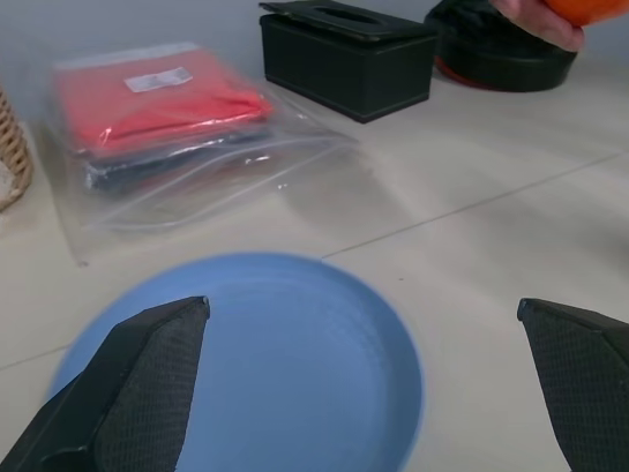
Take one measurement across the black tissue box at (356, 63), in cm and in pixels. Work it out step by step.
Actual size: about 21.8 cm
Edge pixels: (263, 40), (429, 82)
Size in the image = sqrt((429 - 263)^2 + (82 - 40)^2) = 171 px
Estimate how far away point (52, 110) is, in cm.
42.4
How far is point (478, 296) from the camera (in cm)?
30.7
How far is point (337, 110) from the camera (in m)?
0.54
